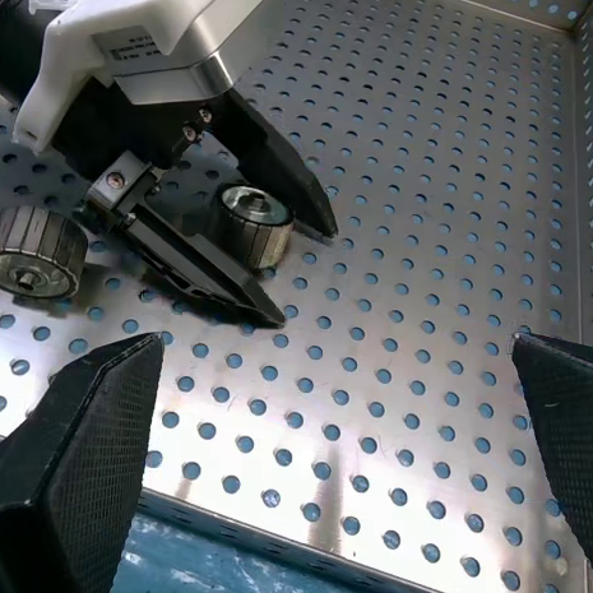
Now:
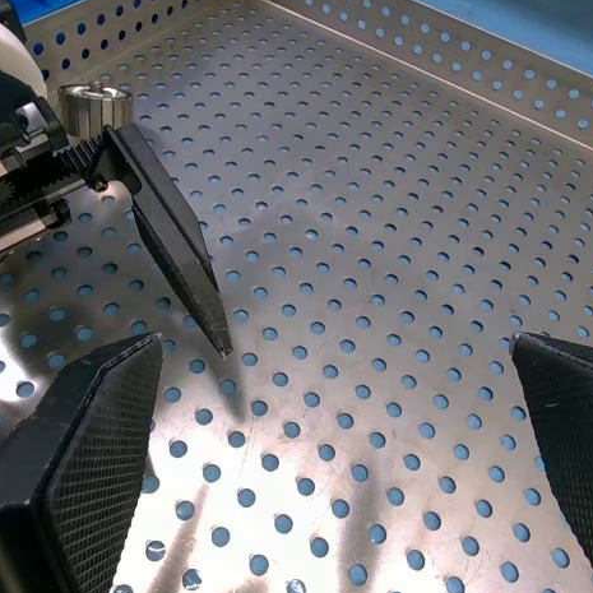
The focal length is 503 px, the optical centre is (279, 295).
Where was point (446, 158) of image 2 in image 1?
[304, 12]
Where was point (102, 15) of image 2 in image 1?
out of view
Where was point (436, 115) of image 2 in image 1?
out of view
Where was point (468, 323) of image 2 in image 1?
[344, 134]
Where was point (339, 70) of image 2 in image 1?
out of view
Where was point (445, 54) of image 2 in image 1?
out of view
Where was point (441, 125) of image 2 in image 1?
out of view
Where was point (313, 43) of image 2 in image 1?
out of view
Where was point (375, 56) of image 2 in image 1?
out of view
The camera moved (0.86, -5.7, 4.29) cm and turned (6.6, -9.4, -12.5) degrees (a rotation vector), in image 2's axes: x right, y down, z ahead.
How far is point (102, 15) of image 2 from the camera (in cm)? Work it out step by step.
Same point in image 1: out of view, so can't triangulate
Depth ≈ 28.8 cm
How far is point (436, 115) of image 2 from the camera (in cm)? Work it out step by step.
Same point in image 1: out of view, so can't triangulate
Depth ≈ 33.3 cm
